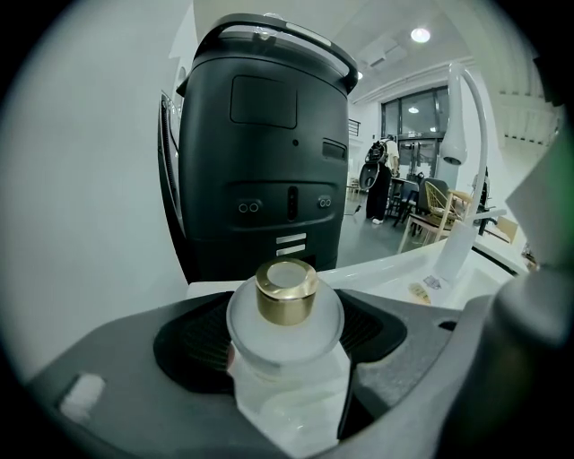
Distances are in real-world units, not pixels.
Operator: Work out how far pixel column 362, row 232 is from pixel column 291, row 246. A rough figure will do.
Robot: 169 centimetres
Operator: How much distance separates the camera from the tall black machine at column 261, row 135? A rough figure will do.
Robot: 27 centimetres
